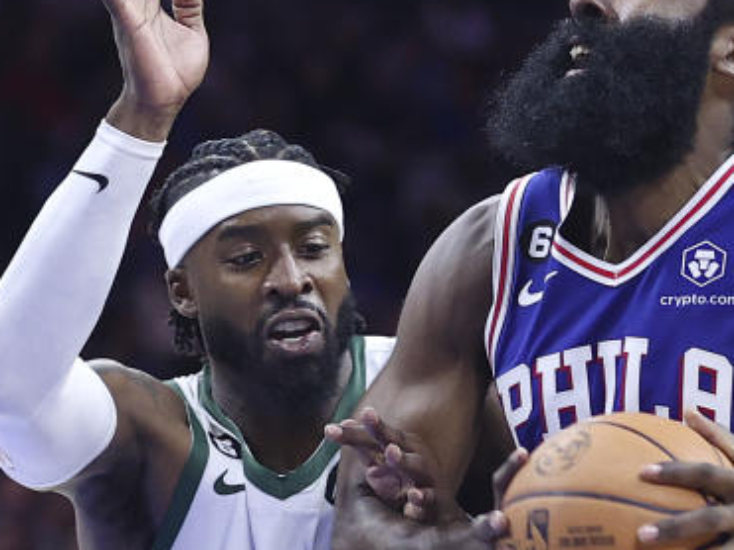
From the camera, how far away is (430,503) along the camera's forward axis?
304 inches

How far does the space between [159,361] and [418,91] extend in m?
6.98

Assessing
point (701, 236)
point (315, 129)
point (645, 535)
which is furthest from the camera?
point (315, 129)

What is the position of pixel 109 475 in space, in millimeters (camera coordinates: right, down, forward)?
(-454, 354, 8570)

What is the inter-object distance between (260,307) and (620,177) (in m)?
1.11

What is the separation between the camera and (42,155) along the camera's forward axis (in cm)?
3151

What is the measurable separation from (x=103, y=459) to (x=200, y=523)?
0.21 metres

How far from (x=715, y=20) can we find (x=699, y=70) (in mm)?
97

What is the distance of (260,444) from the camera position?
8.74 meters

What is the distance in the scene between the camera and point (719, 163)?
7.82 metres

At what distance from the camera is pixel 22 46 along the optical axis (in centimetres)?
3315

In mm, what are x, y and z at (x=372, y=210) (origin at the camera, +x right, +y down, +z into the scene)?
(40, -433, 32749)

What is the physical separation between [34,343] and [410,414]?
0.63 m

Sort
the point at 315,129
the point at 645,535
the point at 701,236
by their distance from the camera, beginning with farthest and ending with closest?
the point at 315,129 → the point at 701,236 → the point at 645,535

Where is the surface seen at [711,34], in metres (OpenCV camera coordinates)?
(0.56, -0.39, 7.83)

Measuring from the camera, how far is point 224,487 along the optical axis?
28.1 feet

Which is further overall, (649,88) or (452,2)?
(452,2)

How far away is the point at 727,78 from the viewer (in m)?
7.89

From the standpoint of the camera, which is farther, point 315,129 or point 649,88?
point 315,129

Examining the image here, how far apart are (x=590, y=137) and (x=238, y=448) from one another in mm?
1279

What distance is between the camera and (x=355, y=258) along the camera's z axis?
3224 cm

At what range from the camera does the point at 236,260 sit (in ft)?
28.7
